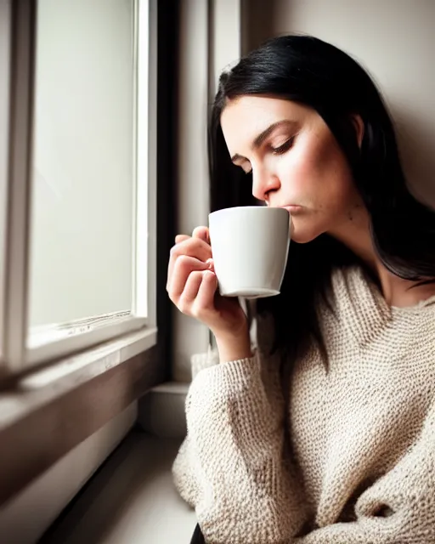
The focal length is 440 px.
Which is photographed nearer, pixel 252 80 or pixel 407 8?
pixel 252 80

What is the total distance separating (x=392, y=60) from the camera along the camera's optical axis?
82 cm

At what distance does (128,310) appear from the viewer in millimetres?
782

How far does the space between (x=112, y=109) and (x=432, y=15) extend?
0.61 m

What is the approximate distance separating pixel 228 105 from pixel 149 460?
58 cm

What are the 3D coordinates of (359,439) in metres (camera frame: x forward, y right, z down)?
(0.58, 0.19, 0.22)

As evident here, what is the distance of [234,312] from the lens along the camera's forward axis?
2.13ft

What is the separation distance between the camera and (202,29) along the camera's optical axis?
818 mm

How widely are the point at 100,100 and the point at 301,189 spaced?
34cm

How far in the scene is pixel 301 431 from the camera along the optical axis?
647mm

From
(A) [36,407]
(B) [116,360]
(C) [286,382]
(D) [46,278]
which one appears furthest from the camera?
(C) [286,382]

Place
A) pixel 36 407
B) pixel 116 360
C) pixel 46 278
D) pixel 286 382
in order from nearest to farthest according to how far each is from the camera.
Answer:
pixel 36 407
pixel 46 278
pixel 116 360
pixel 286 382

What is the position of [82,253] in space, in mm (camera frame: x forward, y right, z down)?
(624, -191, -26)

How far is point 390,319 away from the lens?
659 mm

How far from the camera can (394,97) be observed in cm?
83

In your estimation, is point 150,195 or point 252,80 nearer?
point 252,80

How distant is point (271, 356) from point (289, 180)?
292 mm

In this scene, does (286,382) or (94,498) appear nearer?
(94,498)

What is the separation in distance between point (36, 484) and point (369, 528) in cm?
38

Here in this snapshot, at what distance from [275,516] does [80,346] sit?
320 mm

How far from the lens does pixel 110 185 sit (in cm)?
72

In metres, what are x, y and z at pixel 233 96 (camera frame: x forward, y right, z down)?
(0.66, 0.02, -0.26)

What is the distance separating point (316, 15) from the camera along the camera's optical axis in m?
0.85
